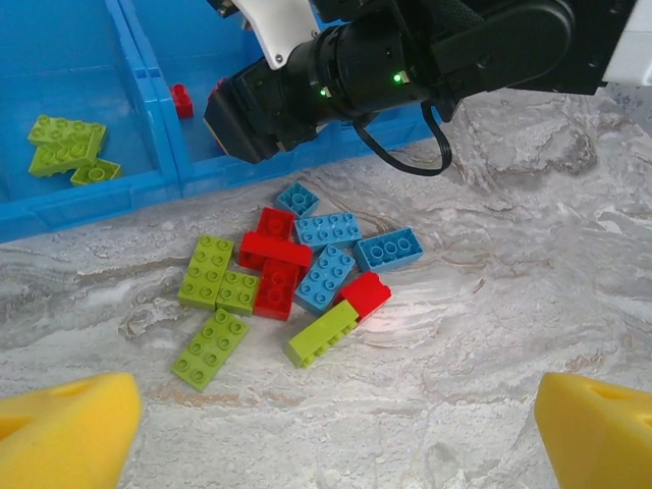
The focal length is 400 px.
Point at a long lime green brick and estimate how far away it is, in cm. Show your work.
Location: (222, 331)
Edge pixels: (185, 380), (234, 317)
Apparent span = √((234 - 185)² + (380 - 317)²) = 80 px
Actual span ≈ 6.2 cm
Distance = focal length × actual span / apparent span = 400 × 6.2 / 80 = 31.0 cm
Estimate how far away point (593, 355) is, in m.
0.42
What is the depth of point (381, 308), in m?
0.39
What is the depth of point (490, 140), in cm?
55.5
